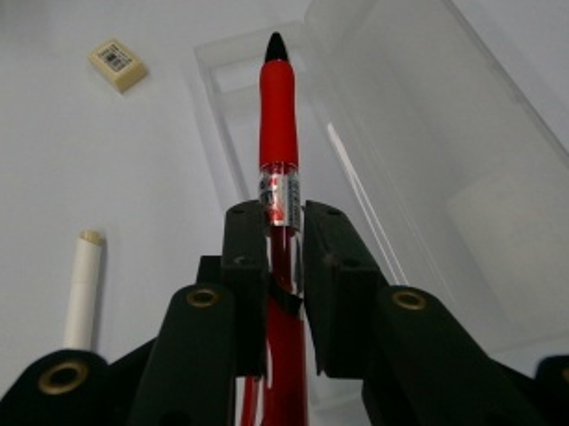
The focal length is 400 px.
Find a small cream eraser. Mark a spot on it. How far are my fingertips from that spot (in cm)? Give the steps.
Where the fingertips would meet: pixel (274, 227), depth ≈ 11.2 cm
Small cream eraser: pixel (113, 60), depth ≈ 25.6 cm
Forward = object depth - fingertip depth = 25.6 - 11.2 = 14.4 cm
Right of the fingertips ≈ -9.0 cm
Down from the fingertips ≈ -9.8 cm
Distance = √(forward² + right² + down²) = √(14.4² + (-9.0)² + (-9.8)²) = 19.6 cm
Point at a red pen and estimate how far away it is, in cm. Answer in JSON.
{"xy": [284, 408], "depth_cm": 7.8}
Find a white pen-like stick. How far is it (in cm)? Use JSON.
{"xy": [76, 338], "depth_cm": 19.2}
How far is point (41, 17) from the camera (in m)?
0.30
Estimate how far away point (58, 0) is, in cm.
30.5
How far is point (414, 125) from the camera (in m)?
0.22
